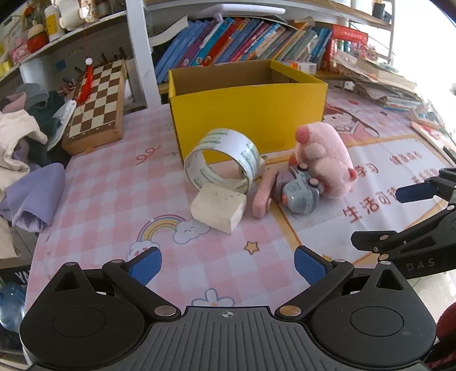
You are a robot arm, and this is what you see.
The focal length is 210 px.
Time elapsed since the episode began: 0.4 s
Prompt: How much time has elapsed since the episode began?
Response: 0.4 seconds

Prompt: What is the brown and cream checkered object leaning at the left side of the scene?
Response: A chessboard

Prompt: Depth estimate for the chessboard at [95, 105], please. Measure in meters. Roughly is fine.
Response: 0.39

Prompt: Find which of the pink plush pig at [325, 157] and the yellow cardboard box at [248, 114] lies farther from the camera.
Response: yellow cardboard box

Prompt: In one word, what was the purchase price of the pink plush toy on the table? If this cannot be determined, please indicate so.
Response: Unknown

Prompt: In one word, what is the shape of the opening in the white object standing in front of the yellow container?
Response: Round

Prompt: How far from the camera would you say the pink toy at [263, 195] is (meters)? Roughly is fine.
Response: 0.24

